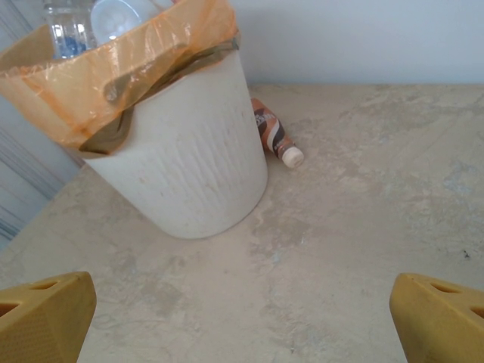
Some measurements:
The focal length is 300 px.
Operator: If you read the photo like a line of Hebrew text, does the bottle seen at (68,17) come after or before the middle?
Robot: after
Operator: Does nudging the bottle seen at (68,17) on its left side, as the camera sees it, move it closer or farther, relative to the white cap seen at (293,156)?
Robot: closer
